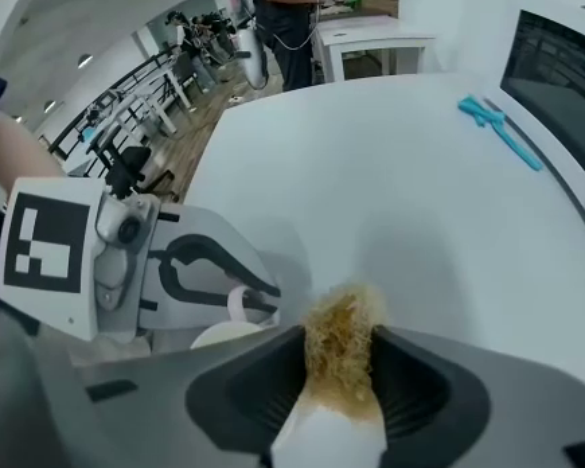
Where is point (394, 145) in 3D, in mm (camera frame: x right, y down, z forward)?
(158, -141, 275)

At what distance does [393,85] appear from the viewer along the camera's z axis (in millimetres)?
373

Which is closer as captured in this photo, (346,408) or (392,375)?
(392,375)

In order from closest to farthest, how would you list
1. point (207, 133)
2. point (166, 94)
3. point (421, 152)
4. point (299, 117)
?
point (421, 152) < point (299, 117) < point (207, 133) < point (166, 94)

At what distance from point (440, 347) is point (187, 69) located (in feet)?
13.51

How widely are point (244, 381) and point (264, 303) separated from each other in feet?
0.32

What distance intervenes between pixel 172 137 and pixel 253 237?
3034mm

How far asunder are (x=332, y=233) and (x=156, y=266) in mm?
177

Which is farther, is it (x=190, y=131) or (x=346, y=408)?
(x=190, y=131)

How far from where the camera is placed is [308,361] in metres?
0.10

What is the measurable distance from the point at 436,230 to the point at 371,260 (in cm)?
8.5

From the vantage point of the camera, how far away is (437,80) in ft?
1.15

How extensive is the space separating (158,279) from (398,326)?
0.20m

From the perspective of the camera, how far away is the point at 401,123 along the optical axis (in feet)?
0.98

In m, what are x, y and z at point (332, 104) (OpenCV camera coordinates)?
(0.078, -0.281, 0.383)

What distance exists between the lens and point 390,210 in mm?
225

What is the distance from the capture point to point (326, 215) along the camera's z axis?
25.0 cm

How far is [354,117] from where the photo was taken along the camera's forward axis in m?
0.34

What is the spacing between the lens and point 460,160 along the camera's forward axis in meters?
0.23

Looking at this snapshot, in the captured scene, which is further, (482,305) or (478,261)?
(478,261)

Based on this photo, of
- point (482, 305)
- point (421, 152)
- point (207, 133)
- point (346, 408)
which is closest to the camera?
point (346, 408)

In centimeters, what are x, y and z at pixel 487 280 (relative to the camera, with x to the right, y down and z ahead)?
(19.9, 5.2, 14.8)

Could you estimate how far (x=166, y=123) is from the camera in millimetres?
2499
